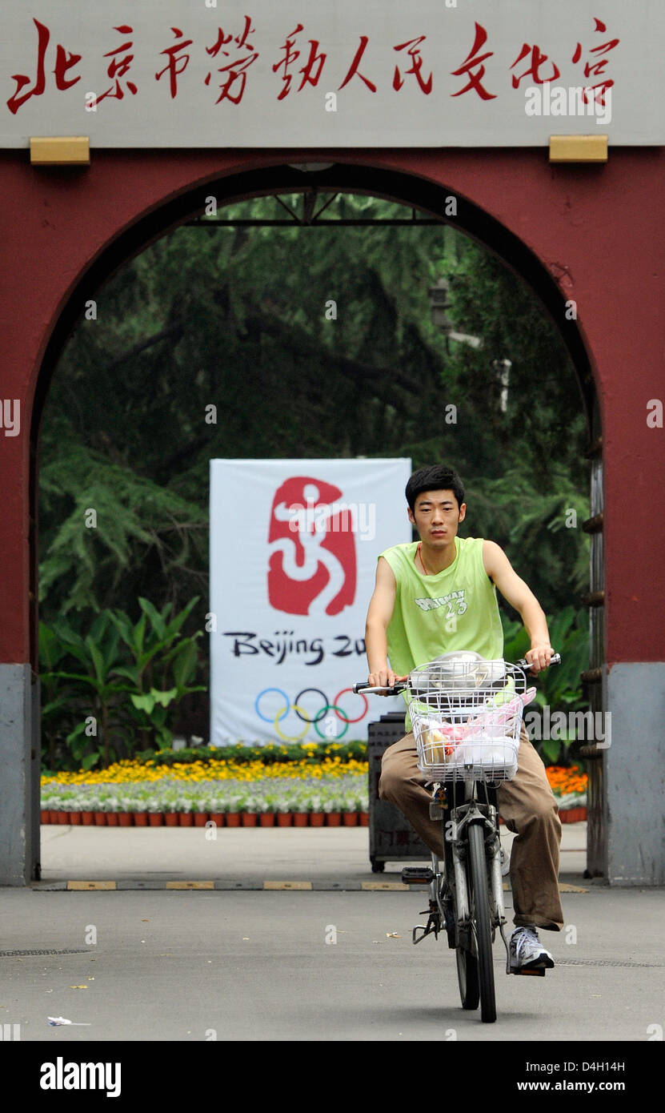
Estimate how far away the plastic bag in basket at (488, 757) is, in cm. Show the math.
Edges: (451, 757), (517, 757)
Actual size ≈ 21.1 cm
Size in pixels = 517 - 451 = 66 px
Focal length ≈ 1860 px
Depth = focal length · actual size / size in pixels = 1860 · 21.1 / 66 = 594.6 cm
